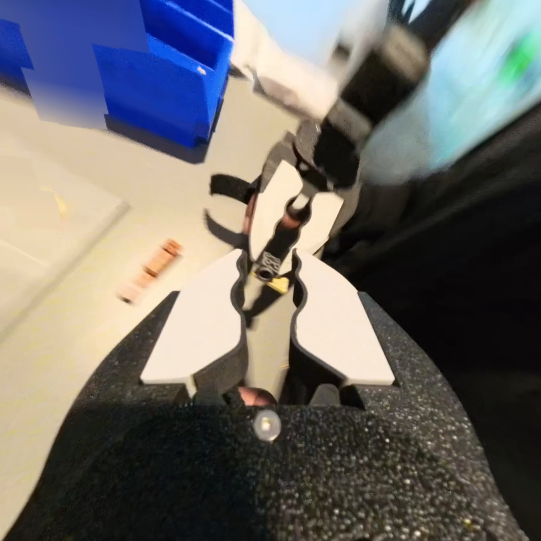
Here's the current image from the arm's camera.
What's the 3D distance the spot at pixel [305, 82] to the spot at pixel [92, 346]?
about 51.9 centimeters
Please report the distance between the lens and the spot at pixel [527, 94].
about 239.9 centimeters
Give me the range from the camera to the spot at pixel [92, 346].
about 19.5 centimeters
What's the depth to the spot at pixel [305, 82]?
about 42.1 centimeters
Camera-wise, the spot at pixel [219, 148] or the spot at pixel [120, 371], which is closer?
the spot at pixel [120, 371]
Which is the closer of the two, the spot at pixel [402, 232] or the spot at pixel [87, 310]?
the spot at pixel [87, 310]
